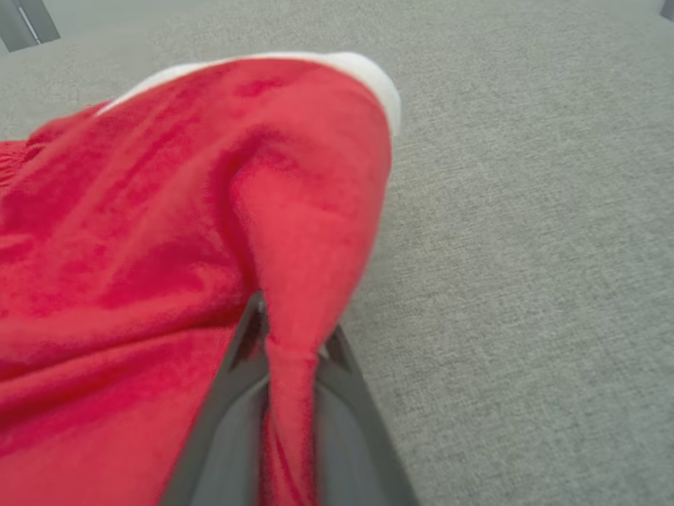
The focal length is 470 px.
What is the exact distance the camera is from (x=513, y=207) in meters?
0.182

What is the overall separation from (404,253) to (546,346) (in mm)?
53

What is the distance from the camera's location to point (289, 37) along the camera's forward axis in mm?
279

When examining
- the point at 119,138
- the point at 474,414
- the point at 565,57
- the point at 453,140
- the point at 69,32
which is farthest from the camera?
the point at 69,32

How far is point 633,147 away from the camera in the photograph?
203 mm

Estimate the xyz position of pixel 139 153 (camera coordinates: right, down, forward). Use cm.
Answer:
(-4.9, -2.5, 11.1)

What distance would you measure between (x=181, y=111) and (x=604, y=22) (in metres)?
0.263

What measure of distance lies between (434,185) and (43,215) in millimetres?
139

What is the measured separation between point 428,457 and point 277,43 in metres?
0.238

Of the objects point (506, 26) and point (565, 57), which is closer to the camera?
point (565, 57)

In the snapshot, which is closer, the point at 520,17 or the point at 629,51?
the point at 629,51

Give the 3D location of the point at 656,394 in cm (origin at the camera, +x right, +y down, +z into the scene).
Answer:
(8.8, 3.9, 13.9)

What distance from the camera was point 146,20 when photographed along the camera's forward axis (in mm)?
318

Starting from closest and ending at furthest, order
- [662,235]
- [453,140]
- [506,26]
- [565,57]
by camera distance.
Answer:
[662,235]
[453,140]
[565,57]
[506,26]

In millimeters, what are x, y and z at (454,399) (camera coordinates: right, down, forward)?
(33, 42, 138)

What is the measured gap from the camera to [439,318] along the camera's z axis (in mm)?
154

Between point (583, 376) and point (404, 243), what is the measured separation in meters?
0.068

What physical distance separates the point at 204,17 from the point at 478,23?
0.578ft

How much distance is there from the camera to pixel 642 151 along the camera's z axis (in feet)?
0.658

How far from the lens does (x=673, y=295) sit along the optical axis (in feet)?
0.519

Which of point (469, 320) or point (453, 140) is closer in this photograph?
point (469, 320)

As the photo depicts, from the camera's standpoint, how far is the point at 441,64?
0.249 meters

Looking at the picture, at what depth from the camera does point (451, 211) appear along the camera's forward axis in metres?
0.182
